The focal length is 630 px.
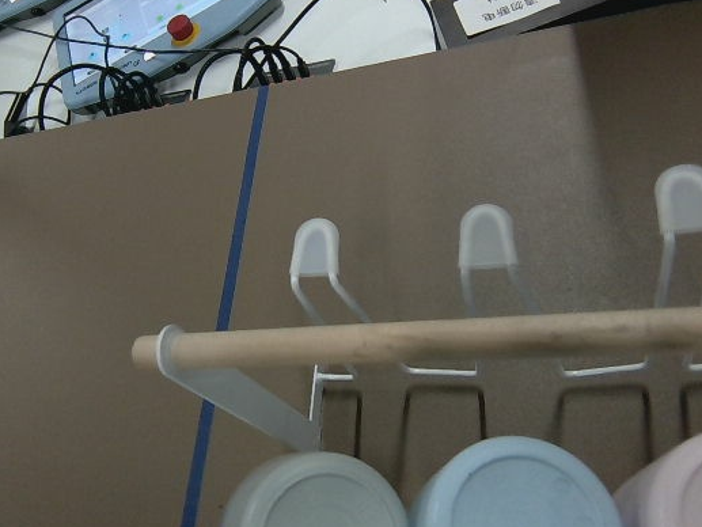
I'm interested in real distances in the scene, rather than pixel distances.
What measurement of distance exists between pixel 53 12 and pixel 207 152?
50.2cm

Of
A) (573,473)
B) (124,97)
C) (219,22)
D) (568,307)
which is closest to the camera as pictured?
(573,473)

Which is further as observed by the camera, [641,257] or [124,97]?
[124,97]

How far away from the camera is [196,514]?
38.2 centimetres

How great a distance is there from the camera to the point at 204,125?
1.776ft

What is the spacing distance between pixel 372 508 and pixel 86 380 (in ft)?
1.047

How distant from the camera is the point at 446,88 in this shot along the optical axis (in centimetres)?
47.7

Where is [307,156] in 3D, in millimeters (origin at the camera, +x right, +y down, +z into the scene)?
(-34, -83, 489)

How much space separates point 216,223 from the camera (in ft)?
1.594

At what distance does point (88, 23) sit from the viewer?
80.9 cm

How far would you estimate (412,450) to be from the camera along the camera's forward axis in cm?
35.7

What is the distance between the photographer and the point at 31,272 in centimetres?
52.3

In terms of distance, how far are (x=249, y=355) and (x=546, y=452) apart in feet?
0.337

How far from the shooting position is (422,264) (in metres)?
0.415

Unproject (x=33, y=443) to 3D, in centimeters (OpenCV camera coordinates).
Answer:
(-22.8, 12.9, 44.2)

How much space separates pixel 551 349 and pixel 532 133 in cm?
27.6

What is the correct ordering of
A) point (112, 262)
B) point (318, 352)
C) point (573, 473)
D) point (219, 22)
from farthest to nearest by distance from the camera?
point (219, 22) > point (112, 262) > point (318, 352) > point (573, 473)

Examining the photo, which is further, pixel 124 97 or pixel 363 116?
pixel 124 97

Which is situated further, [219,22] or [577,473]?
[219,22]

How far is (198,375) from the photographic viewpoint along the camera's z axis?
0.821 feet

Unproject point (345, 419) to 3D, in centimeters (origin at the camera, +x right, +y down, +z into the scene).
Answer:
(-0.3, 9.4, 37.8)

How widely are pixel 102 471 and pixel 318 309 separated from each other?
18.1 cm

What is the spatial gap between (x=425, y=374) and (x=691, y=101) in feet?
0.808
